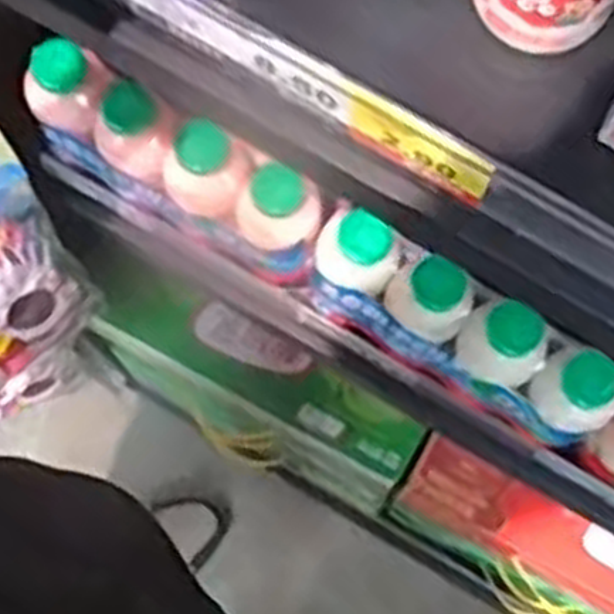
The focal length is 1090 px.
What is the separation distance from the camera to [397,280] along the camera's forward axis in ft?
2.241

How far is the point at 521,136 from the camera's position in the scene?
0.441 metres

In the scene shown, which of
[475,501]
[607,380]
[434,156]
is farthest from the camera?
[475,501]

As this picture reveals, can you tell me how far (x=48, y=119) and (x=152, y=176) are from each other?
0.250 feet

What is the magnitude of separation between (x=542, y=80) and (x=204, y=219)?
0.321 meters

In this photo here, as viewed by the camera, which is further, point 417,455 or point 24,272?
point 417,455

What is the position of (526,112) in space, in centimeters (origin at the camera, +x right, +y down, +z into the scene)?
(8.9, -7.8, 44.0)

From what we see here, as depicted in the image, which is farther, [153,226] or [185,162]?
[153,226]

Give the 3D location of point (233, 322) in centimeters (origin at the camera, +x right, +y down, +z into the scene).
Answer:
(-6.5, 1.4, 97.1)

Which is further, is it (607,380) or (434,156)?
(607,380)

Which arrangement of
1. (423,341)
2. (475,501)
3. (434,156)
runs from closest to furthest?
(434,156), (423,341), (475,501)

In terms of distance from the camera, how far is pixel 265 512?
137.1 cm

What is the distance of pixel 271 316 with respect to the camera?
77.6cm

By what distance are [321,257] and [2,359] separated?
0.277 meters

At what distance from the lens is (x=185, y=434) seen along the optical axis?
138.2cm

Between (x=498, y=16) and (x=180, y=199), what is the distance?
32.3cm

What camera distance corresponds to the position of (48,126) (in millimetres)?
728

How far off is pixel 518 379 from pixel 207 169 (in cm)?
23.1

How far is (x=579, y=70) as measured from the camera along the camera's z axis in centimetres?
43.2

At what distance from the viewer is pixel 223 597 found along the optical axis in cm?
134.8

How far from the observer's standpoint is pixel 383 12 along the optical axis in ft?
1.465

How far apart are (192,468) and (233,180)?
76.0 centimetres

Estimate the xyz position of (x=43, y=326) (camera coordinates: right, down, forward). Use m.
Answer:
(-0.197, 0.015, 0.823)
